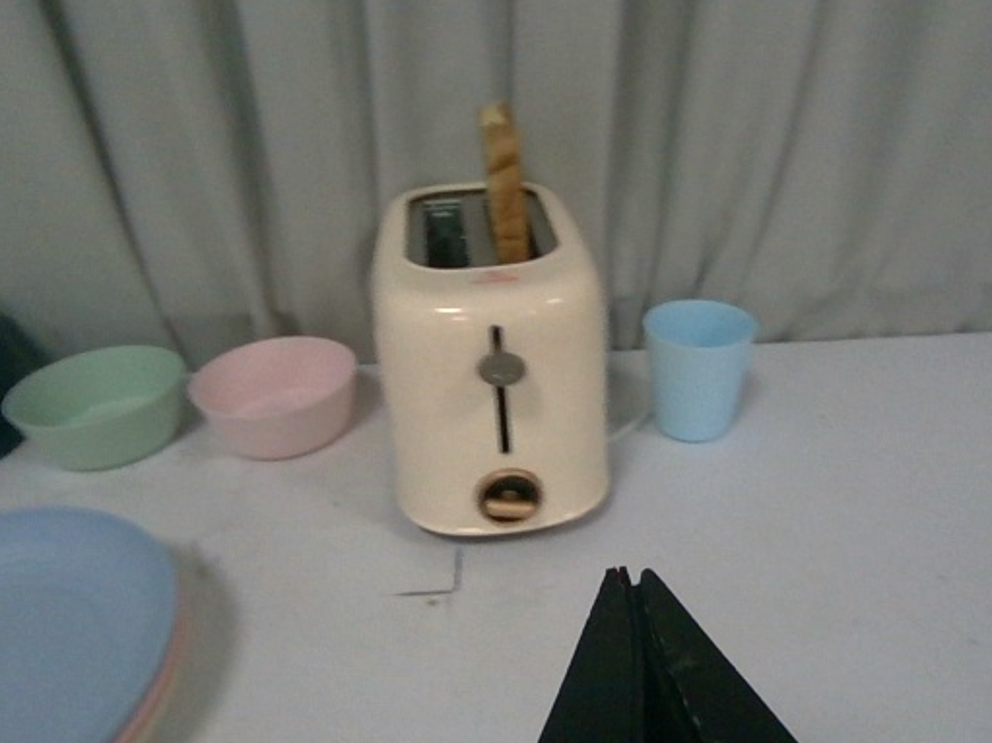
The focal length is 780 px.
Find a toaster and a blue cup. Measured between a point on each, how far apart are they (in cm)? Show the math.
Toaster: at (490, 348), depth ≈ 39.8 cm
Blue cup: at (701, 412), depth ≈ 53.7 cm
Difference in the image plane ≈ 14.2 cm
Depth difference = 53.7 - 39.8 = 13.9 cm
Straight-line distance = √(difference in the image plane² + depth difference²) = √(14.2² + 13.9²) = 19.9 cm
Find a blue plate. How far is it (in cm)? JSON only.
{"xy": [45, 606], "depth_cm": 42.6}
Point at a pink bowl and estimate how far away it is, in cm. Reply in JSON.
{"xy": [278, 383], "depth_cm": 60.9}
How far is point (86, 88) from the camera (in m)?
0.519
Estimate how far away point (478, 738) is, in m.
0.357
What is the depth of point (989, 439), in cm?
55.0
